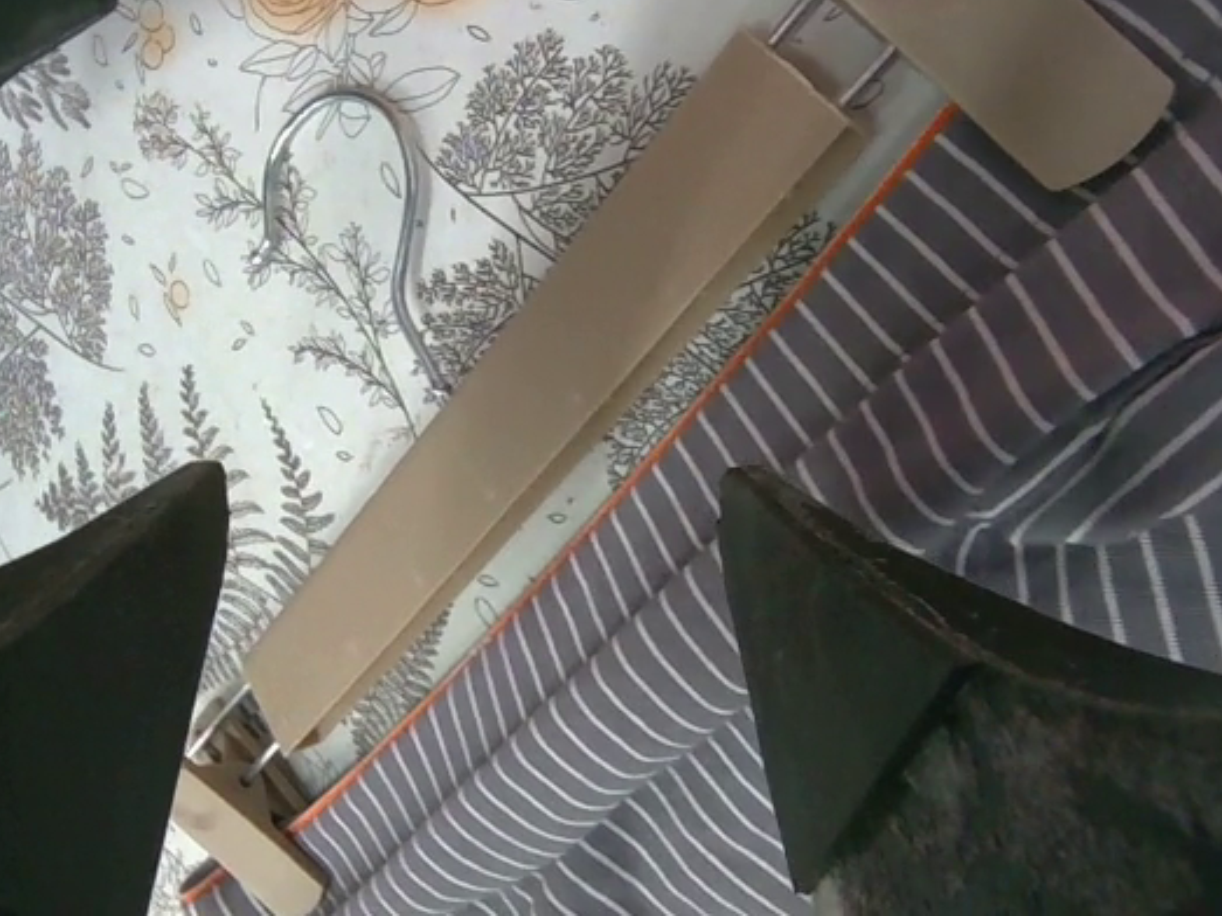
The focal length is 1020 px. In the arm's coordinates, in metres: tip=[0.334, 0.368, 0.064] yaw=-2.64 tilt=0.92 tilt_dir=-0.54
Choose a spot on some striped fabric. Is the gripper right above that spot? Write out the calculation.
Striped fabric: at (1104, 384)
Going straight down, the gripper lands at: (643, 424)
Offset right in the picture: about 0.078 m
Offset up in the picture: about 0.017 m
Picture right, in the arm's axes = (cos(yaw), sin(yaw)) = (cos(-2.64), sin(-2.64)) = (-0.877, -0.481)
Picture up, in the arm's axes = (-sin(yaw), cos(yaw)) = (0.481, -0.877)
Move = offset right * picture right + offset up * picture up = 0.078 * (-0.877, -0.481) + 0.017 * (0.481, -0.877) = (-0.060, -0.052) m
Target = tip + move = (0.334, 0.368) + (-0.060, -0.052) = (0.274, 0.316) m
Length of the move = sqrt((-0.060)^2 + (-0.052)^2) = 0.079 m
Lined up (within 0.02 m)? 0.079 >= 0.02, so no
